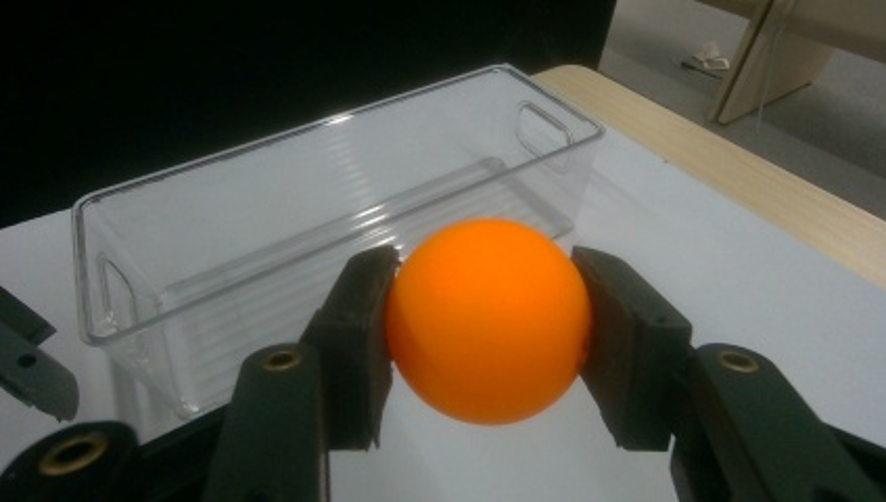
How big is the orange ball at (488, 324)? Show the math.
Real size ≈ 3.6 cm
Edge pixels: (488, 220), (488, 423)
Size in pixels = 423 − 220 = 203 px
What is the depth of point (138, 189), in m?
0.227
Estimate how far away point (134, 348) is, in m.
0.171
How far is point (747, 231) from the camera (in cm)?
29.8
